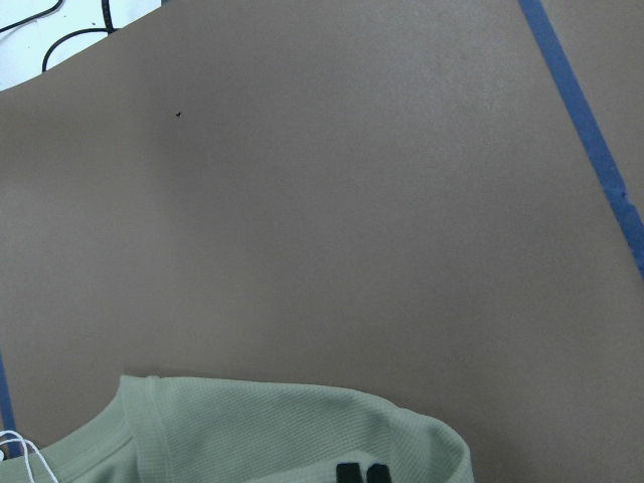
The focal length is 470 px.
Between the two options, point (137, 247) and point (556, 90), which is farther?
point (137, 247)

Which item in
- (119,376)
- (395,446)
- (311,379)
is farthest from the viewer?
(119,376)

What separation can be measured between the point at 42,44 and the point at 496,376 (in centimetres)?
49.1

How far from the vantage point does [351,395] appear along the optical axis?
249 mm

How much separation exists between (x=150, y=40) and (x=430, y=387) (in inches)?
11.24

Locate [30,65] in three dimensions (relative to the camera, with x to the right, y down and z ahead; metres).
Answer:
(-0.278, -0.166, 0.440)

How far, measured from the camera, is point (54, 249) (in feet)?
1.05

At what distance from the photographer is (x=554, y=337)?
23.2 cm

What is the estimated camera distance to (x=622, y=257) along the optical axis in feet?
0.75

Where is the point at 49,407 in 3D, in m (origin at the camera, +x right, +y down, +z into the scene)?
(-0.181, 0.111, 0.307)

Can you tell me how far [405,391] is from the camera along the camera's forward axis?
0.813ft

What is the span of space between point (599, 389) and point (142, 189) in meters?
0.29

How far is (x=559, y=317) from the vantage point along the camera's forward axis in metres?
0.23

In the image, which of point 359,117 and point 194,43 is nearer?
point 359,117

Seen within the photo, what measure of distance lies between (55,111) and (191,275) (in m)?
0.16

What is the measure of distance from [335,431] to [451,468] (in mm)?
62

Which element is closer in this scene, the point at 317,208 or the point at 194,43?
the point at 317,208

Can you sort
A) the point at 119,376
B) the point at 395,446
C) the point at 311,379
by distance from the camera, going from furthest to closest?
the point at 119,376, the point at 311,379, the point at 395,446

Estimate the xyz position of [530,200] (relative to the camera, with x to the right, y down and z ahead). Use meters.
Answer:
(0.108, -0.020, 0.242)

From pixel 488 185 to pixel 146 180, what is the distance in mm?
213

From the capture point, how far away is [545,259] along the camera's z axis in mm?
237

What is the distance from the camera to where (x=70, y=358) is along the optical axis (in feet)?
1.01

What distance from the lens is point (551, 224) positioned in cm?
23.8
